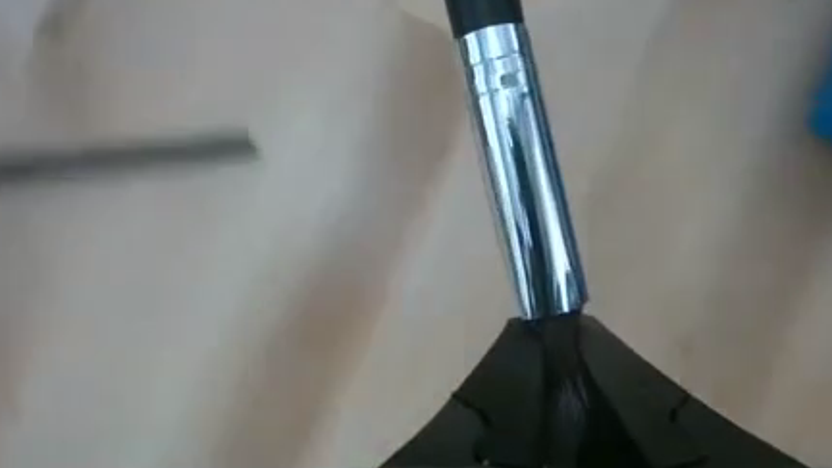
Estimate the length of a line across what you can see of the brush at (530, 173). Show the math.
True size ≈ 1.1 cm
Opposite edges: (488, 183), (557, 168)
Apparent size = √((557 − 488)² + (183 − 168)²) = 71 px
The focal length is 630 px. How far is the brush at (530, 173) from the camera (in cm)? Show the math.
Distance from the camera = focal length × true size / apparent size = 630 × 1.1 / 71 = 9.8 cm
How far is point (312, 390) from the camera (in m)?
0.193
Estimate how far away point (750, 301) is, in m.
0.203
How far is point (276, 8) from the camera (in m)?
0.191
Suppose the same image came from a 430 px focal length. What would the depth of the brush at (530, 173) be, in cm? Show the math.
Distance from the camera = focal length × true size / apparent size = 430 × 1.1 / 71 = 6.7 cm
